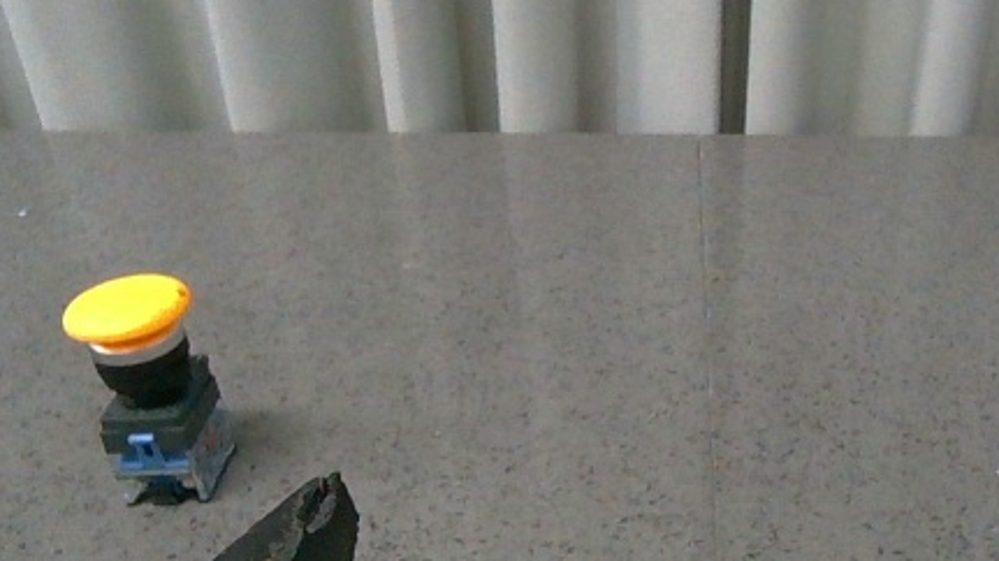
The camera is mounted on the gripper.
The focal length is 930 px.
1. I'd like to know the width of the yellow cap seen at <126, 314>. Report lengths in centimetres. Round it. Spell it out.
four centimetres
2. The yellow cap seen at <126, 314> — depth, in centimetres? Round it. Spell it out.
twenty-nine centimetres
